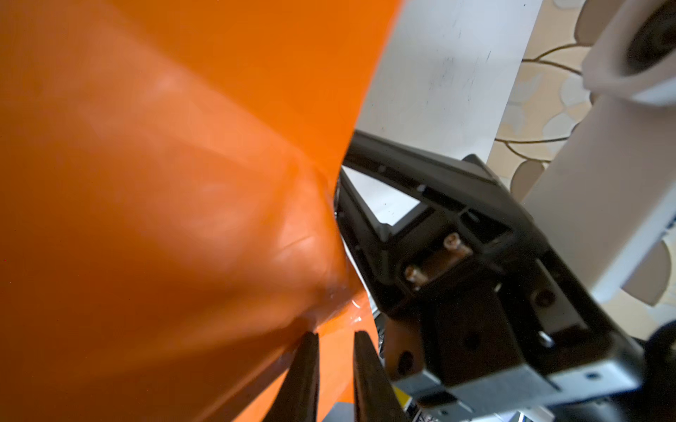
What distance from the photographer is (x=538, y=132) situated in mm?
461

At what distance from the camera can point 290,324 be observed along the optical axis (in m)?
0.094

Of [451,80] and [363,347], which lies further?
[451,80]

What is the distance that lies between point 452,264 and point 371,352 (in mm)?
50

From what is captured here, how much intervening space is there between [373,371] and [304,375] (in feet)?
0.068

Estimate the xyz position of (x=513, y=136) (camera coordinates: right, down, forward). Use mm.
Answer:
(369, -142, 489)

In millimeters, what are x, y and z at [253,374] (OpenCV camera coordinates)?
(-32, 58, 89)

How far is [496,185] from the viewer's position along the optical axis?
9.9 centimetres

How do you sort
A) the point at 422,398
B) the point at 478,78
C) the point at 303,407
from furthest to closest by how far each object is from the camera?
the point at 478,78
the point at 422,398
the point at 303,407

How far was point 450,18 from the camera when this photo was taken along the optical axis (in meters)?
0.208

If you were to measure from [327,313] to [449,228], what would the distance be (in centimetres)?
6.5

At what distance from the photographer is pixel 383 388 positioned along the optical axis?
0.065 meters

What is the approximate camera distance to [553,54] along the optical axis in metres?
0.415

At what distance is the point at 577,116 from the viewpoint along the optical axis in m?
0.418

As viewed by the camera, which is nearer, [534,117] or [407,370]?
[407,370]

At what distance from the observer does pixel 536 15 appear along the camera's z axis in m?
0.360

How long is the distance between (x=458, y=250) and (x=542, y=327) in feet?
0.115
